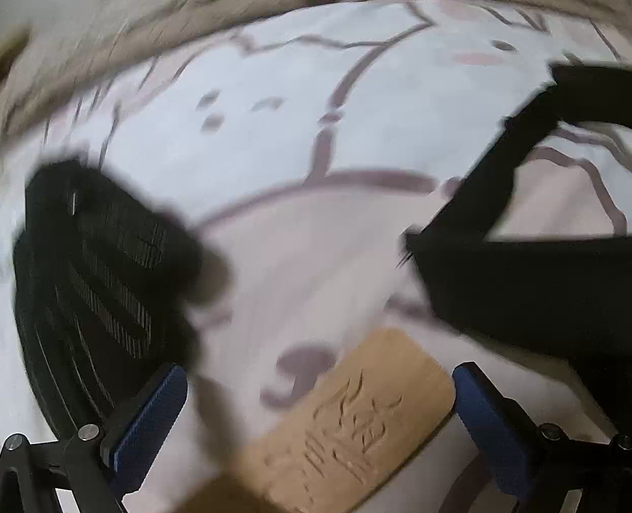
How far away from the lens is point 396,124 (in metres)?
0.178

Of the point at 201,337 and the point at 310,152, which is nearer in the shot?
the point at 201,337

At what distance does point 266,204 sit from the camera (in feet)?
0.547

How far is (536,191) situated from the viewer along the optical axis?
0.437ft

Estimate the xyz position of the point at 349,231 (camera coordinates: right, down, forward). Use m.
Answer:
(0.016, -0.012, 0.147)

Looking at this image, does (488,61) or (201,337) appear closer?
(201,337)

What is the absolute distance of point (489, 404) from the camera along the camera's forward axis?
0.247 feet

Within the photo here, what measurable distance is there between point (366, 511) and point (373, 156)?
0.559 feet

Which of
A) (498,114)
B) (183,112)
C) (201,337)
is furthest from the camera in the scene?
(183,112)

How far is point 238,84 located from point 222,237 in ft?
0.565

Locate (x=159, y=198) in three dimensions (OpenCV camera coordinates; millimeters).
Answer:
(-106, -41, 192)

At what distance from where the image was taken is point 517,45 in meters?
0.211

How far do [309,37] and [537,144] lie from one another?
24.6 centimetres

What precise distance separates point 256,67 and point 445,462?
0.328 m

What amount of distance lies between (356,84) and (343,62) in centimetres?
4.5

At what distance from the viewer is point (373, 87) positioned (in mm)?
203

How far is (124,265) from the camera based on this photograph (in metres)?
0.126

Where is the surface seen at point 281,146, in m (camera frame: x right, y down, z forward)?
(-0.022, -0.070, 0.189)

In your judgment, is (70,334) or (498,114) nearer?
(70,334)

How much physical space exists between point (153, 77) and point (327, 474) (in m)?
0.451

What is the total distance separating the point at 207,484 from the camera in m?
0.097

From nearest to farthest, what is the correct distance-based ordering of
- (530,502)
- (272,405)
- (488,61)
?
(530,502) → (272,405) → (488,61)

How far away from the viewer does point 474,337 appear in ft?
0.360
